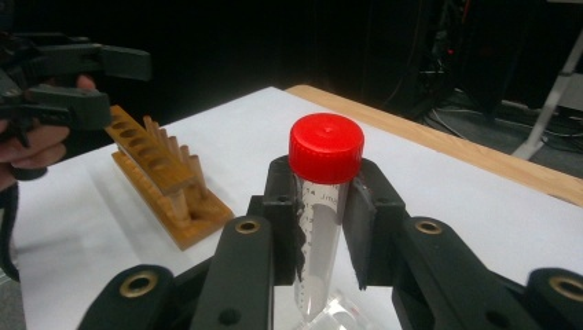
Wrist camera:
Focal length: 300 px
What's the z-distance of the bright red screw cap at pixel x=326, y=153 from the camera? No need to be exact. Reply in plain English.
Looks like 67mm.
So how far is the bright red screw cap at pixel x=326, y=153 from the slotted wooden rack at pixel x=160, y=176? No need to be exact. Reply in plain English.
About 256mm, straight-line.
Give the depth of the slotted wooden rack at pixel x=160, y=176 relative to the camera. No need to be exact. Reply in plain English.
Looks like 286mm.
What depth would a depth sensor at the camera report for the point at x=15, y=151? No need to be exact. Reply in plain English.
The camera is 227mm from the point at x=15, y=151.
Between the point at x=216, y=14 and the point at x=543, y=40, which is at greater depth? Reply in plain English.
The point at x=543, y=40 lies farther out.
